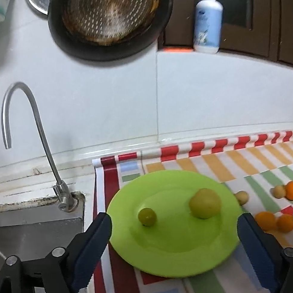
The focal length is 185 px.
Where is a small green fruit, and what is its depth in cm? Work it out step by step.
Location: (147, 217)
Opposite edges: (141, 209), (153, 225)
Apparent size = sqrt((153 - 141)^2 + (225 - 209)^2) = 20 px
Actual size ≈ 3.1 cm
Distance from the camera = focal length * actual size / apparent size = 185 * 3.1 / 20 = 28.7 cm
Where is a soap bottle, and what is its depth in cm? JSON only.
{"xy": [208, 18], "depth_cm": 30.1}
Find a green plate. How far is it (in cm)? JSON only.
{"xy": [176, 249], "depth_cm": 24.8}
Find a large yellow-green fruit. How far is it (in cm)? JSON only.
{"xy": [204, 203], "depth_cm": 27.6}
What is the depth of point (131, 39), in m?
0.256
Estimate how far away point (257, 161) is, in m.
0.448
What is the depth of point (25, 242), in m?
0.251
